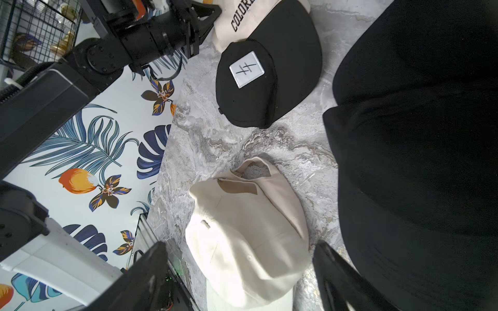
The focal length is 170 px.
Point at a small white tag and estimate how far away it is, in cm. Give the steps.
Pixel: (246, 69)
Edges: (233, 77), (259, 61)
Size in pixels = √((259 - 233)² + (77 - 61)²) = 31 px
True size ≈ 5.1 cm
Distance from the camera = focal length × true size / size in pixels = 170 × 5.1 / 31 = 28.0 cm
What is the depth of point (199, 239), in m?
0.25
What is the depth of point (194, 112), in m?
0.52
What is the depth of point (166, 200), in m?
0.54
